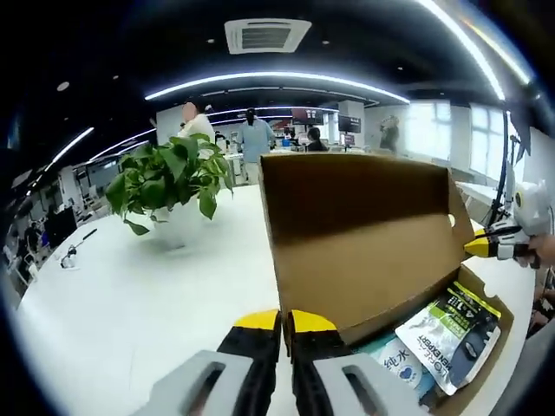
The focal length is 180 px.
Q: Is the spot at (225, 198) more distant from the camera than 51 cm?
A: yes
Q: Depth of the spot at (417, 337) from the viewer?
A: about 13.7 cm
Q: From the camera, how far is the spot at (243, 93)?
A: about 412.7 cm
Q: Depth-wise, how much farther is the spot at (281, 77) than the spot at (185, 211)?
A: about 293.0 cm
